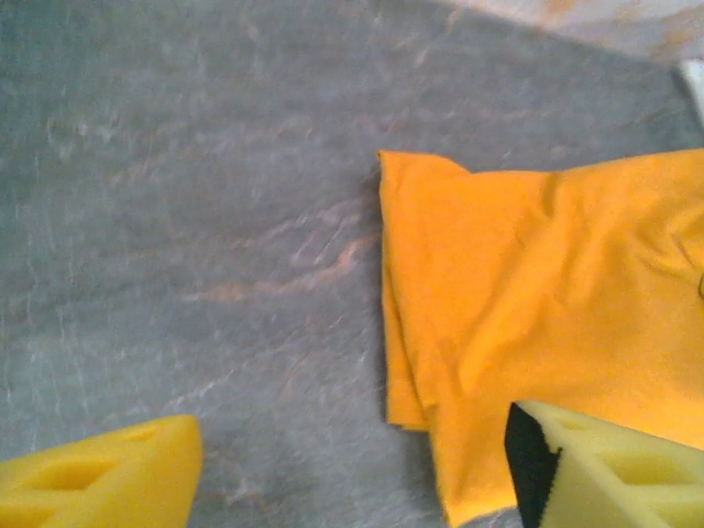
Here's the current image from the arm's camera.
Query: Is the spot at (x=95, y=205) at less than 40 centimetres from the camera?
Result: yes
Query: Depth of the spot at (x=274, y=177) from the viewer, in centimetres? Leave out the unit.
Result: 27.9
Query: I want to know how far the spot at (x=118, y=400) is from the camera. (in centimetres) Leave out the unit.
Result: 20.7
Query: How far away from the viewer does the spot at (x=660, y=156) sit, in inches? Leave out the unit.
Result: 11.9
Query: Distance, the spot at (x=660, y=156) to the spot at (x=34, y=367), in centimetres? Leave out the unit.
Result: 40.3
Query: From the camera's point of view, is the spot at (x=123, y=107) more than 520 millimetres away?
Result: no
